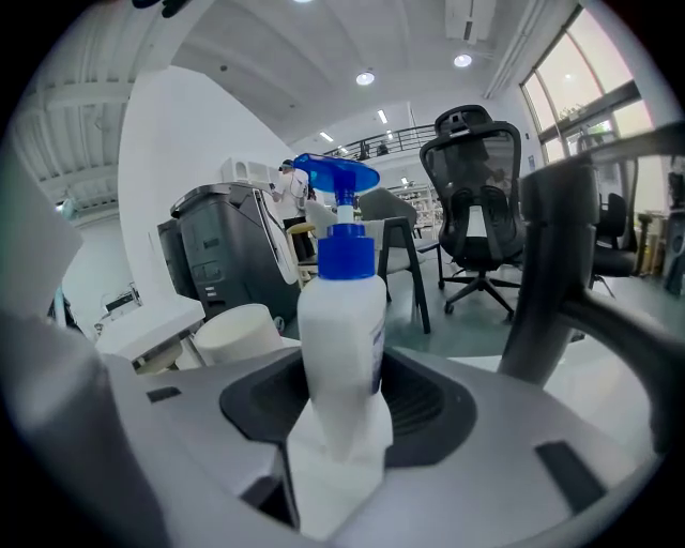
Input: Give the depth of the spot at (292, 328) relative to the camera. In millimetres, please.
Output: 1060
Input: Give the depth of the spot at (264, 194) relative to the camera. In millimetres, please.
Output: 1046
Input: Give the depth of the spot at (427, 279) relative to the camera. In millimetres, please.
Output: 1459
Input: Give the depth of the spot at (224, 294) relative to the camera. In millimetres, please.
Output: 827
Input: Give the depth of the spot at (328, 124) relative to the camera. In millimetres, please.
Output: 4519
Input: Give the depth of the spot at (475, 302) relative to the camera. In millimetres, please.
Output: 941
